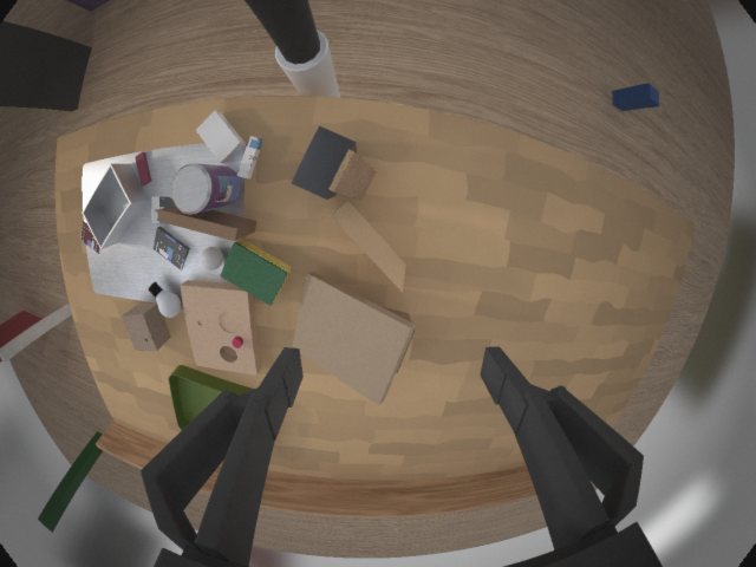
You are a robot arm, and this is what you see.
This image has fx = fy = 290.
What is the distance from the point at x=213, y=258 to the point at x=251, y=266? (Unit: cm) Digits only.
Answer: 7.3
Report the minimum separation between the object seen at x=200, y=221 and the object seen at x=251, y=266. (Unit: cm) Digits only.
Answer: 1.7
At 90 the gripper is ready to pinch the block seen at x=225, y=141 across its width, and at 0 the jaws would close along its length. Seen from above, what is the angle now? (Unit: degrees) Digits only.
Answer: 53
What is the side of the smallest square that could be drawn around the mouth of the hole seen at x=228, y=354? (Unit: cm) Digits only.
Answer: 4.0
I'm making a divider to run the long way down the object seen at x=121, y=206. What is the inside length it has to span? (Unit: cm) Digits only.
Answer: 13.6
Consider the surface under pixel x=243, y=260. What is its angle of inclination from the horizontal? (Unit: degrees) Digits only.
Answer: 0
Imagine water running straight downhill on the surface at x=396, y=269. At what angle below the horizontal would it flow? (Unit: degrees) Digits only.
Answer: 75
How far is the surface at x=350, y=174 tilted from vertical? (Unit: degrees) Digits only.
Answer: 16
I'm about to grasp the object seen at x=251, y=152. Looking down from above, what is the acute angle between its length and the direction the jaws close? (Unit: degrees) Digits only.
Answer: 69
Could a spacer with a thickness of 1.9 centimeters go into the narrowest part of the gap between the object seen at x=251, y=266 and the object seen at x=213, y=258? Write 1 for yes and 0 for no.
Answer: 0
